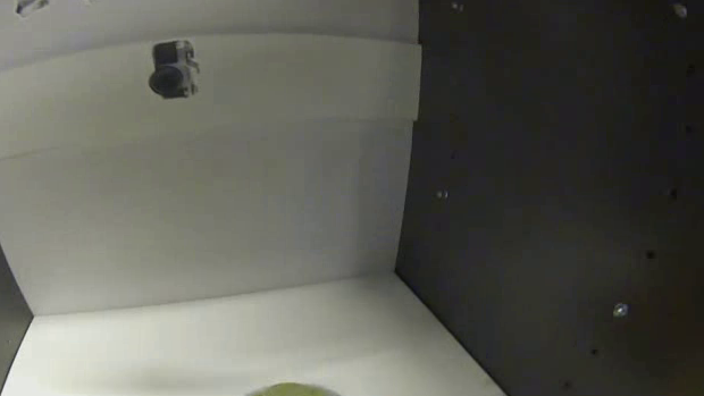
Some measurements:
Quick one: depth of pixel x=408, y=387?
Roughly 214 millimeters.
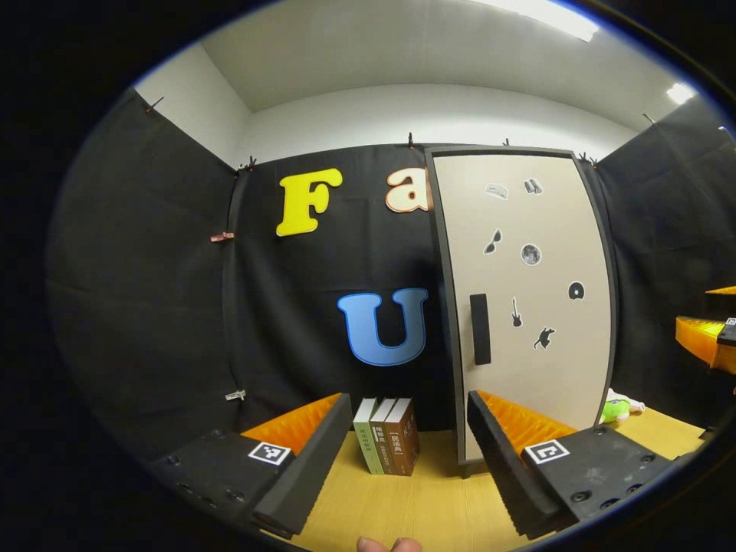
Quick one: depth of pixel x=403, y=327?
Roughly 888 millimeters.
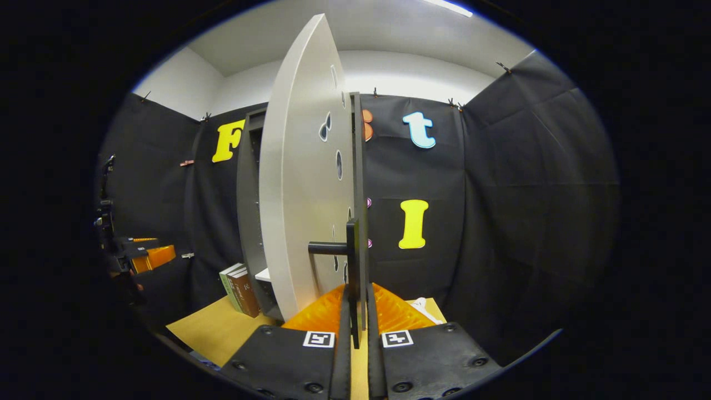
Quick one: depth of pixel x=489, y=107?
Roughly 614 millimeters.
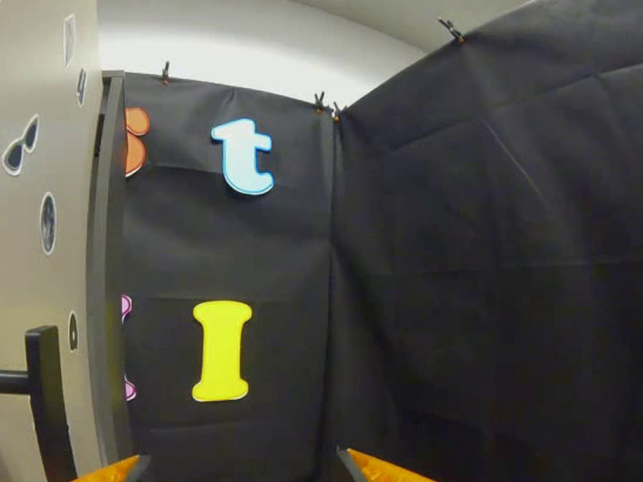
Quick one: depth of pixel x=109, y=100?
Roughly 400 millimeters.
